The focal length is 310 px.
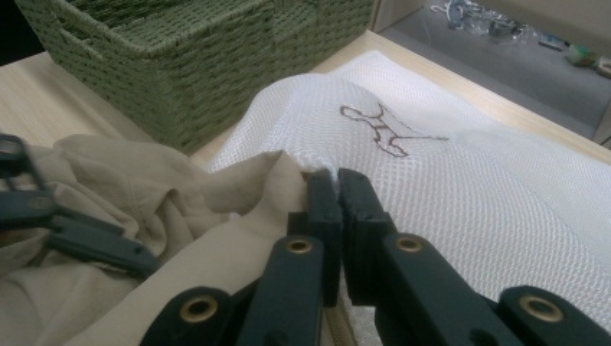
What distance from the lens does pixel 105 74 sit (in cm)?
30.9

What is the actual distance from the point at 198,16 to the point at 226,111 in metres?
0.23

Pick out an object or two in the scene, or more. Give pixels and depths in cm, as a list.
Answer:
- tan cloth (143, 209): 19.5 cm

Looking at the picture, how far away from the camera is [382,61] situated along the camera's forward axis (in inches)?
17.62

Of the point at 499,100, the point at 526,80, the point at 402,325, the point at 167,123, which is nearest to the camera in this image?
the point at 402,325

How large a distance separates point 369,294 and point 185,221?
6.12 inches

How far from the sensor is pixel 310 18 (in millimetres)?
369

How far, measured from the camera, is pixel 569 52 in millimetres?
1755

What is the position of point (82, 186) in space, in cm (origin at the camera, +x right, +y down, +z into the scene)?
(-13.6, 0.9, 19.0)

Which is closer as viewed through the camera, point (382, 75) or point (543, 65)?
point (382, 75)

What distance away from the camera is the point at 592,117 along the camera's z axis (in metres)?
1.47

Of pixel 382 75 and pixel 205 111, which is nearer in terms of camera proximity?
pixel 205 111

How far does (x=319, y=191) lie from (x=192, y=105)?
24.2 cm

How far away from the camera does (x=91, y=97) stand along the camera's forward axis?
35.8 centimetres

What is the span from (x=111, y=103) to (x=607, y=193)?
54.2 cm

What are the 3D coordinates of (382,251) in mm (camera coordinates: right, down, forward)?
(17, 18, 70)

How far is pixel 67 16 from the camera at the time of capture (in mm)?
278

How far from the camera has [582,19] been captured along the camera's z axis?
1134mm
